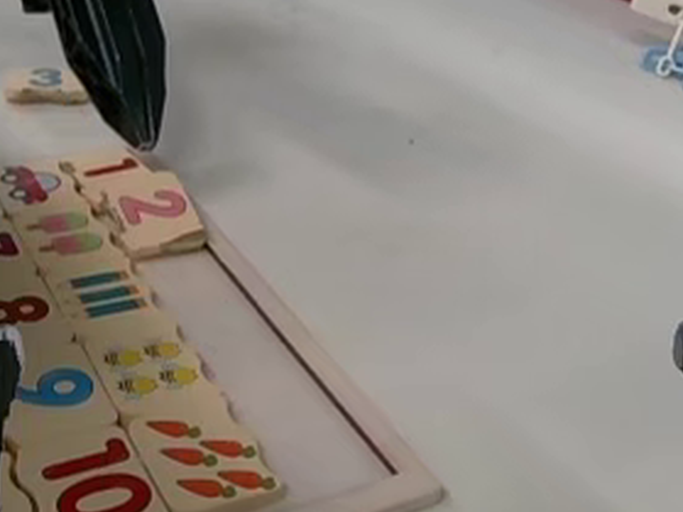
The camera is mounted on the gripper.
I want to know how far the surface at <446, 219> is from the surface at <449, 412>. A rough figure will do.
107 mm or so.
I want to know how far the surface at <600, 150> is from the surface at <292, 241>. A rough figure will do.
160 mm or so.
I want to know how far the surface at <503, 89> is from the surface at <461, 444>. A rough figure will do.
253 mm or so.
